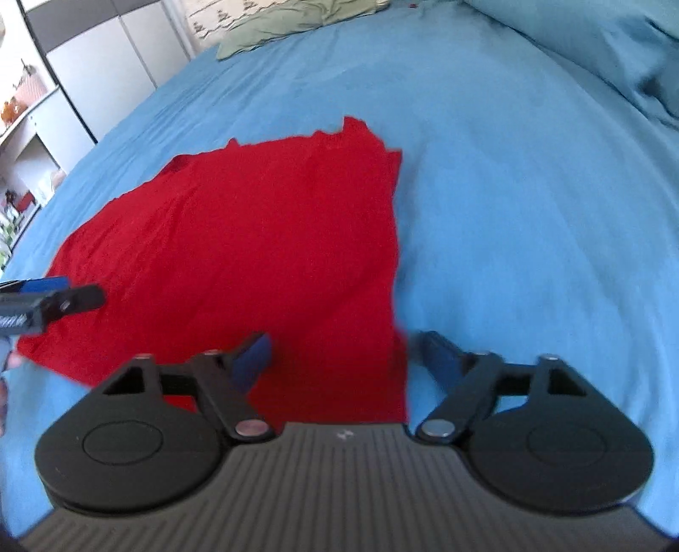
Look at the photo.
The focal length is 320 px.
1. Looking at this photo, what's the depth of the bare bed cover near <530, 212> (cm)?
Approximately 15.0 centimeters
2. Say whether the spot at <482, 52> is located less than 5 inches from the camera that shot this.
No
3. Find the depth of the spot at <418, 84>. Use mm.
Approximately 272 millimeters
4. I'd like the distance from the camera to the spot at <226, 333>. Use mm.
Approximately 160 millimeters
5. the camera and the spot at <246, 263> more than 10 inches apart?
No
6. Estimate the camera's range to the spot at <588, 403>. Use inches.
Approximately 2.2 inches
